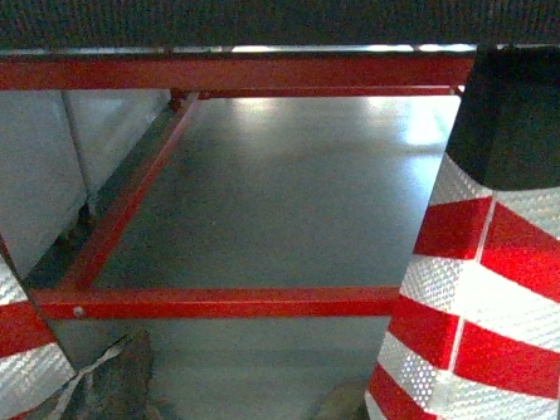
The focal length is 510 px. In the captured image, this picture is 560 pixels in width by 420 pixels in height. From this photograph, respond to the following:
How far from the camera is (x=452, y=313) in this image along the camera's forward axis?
1.654 ft

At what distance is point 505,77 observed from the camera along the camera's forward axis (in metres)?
0.438

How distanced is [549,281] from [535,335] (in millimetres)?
65

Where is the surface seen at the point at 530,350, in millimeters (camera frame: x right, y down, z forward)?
(268, 151, 520)

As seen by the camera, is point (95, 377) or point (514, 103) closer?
point (95, 377)

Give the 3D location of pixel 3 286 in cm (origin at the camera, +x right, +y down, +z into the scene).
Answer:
(-28.2, 7.9, 53.4)

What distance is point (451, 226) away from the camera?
50.8 centimetres

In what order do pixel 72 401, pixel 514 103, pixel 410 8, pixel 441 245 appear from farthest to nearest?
pixel 441 245 > pixel 514 103 > pixel 410 8 > pixel 72 401

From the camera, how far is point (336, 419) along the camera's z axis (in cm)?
80.7

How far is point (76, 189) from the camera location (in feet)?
4.280

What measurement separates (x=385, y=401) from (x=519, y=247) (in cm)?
31.0

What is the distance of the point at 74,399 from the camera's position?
0.250ft

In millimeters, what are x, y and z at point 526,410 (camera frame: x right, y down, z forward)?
(282, 231, 553)

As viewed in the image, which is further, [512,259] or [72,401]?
[512,259]

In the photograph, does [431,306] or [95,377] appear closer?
[95,377]

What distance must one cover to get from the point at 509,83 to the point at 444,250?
0.177m

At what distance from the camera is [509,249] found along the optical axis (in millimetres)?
470

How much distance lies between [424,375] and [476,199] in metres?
0.221

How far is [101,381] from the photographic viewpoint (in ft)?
0.269

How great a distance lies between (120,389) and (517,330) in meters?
0.510

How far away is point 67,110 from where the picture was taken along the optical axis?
4.122ft

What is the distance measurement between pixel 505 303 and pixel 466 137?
17.1 cm

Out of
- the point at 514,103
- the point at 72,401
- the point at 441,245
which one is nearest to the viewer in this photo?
the point at 72,401
